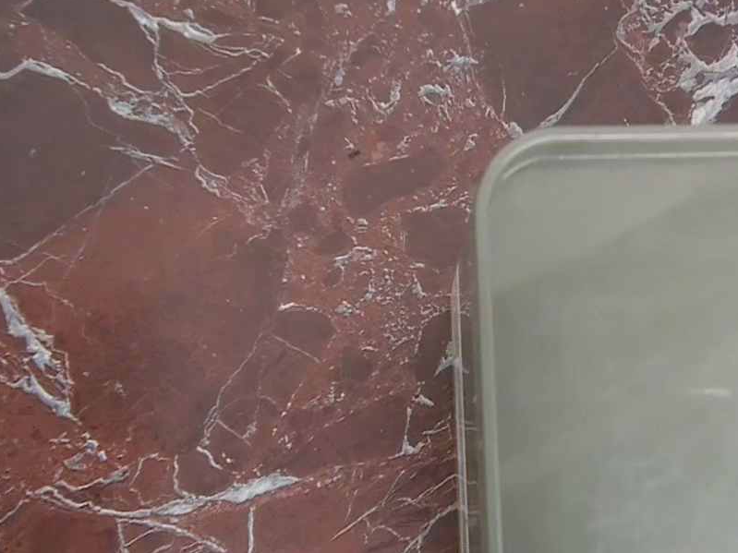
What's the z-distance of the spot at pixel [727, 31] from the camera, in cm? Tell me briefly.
The spot at pixel [727, 31] has a depth from the camera of 30.6 cm.
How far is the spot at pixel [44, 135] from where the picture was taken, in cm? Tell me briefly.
The range from the camera to the spot at pixel [44, 135] is 34.1 cm.
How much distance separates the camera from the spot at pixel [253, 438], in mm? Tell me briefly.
From where the picture was taken, the spot at pixel [253, 438] is about 315 mm away.
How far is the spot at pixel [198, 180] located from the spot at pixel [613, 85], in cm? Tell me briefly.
Between the spot at pixel [198, 180] and the spot at pixel [613, 85], the distance is 21.8 cm.
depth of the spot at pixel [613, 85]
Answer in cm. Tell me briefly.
From the lens, the spot at pixel [613, 85] is about 31.1 cm away.
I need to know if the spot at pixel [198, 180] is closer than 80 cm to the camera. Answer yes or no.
yes
